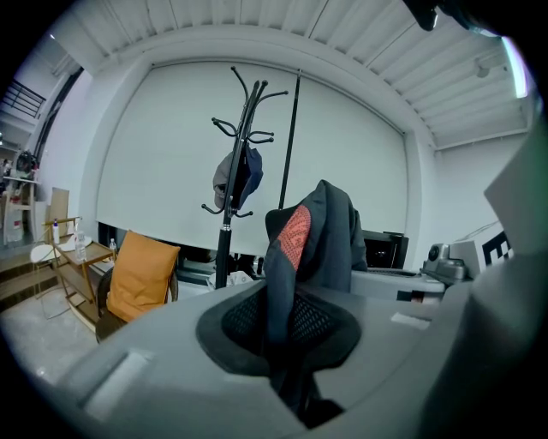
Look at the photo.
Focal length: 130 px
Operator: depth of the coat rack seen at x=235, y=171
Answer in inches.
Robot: about 19.0 in
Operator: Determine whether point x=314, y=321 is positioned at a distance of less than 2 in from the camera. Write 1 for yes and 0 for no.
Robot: 0
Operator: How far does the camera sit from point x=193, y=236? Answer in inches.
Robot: about 32.2 in
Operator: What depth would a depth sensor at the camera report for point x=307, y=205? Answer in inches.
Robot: about 4.2 in
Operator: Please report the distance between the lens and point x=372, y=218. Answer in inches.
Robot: about 44.2 in
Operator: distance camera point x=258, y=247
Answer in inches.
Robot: about 35.8 in
